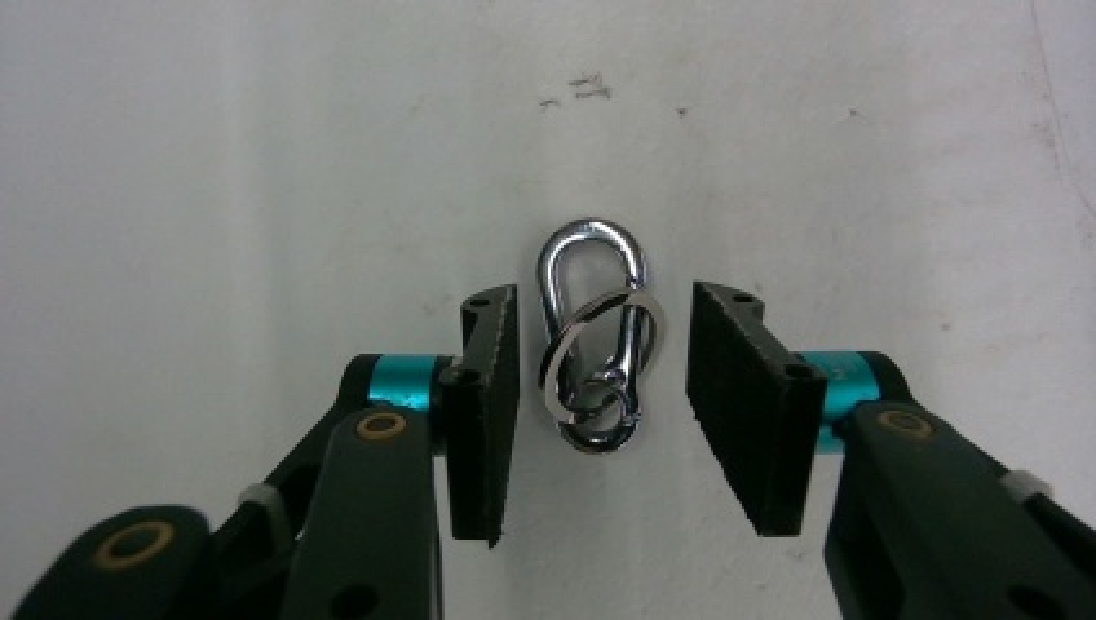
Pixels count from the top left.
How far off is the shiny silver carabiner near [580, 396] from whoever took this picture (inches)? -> The shiny silver carabiner near [580, 396] appears at a camera distance of 4.7 inches.
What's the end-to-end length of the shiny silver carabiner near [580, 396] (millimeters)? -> Based on the photo, the length of the shiny silver carabiner near [580, 396] is estimated at 49 millimeters.
